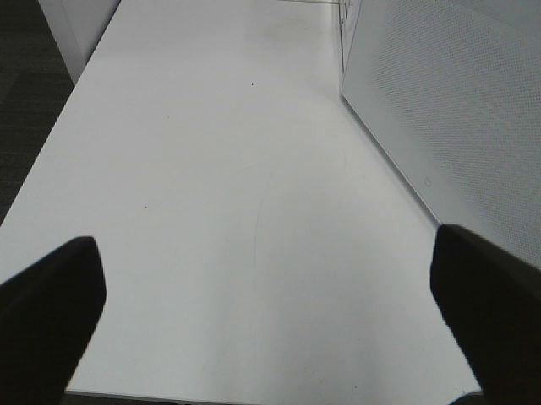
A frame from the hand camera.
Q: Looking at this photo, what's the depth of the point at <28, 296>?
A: 8.7 centimetres.
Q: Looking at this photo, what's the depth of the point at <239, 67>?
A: 57.8 centimetres.
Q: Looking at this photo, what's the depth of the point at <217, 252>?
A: 40.2 centimetres.
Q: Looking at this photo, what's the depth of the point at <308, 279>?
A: 38.8 centimetres.
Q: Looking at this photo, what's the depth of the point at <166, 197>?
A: 43.9 centimetres.
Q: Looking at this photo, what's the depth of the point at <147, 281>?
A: 38.1 centimetres.
